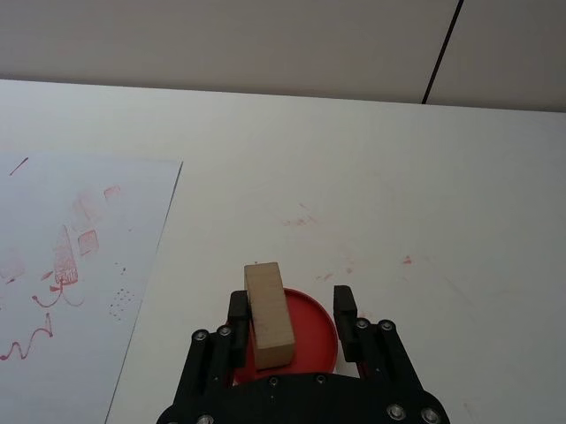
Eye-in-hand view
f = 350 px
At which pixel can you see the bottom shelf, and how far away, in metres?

Not in the image.

